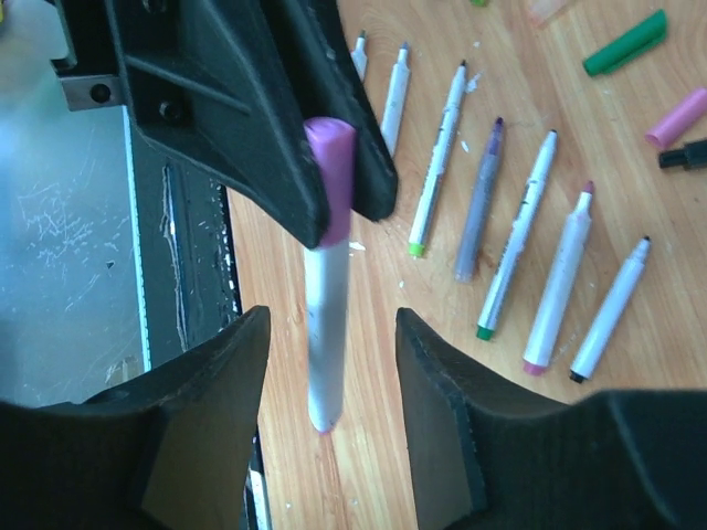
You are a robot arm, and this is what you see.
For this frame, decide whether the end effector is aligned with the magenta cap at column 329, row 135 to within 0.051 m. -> No
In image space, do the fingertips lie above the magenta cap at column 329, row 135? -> No
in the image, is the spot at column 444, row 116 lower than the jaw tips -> No
